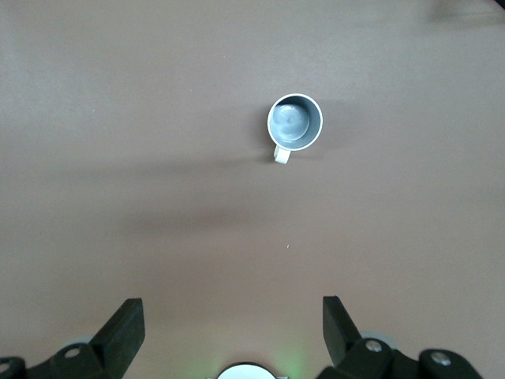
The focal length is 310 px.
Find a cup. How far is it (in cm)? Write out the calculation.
Position in the image: (295, 116)
Edges: (269, 132), (322, 121)
Size in pixels = sqrt((322 - 269)^2 + (132 - 121)^2) = 54 px
Actual size: about 9.7 cm
Depth = focal length * actual size / size in pixels = 310 * 9.7 / 54 = 55.7 cm
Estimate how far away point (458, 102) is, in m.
0.527
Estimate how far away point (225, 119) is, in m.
0.549
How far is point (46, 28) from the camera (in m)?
0.519
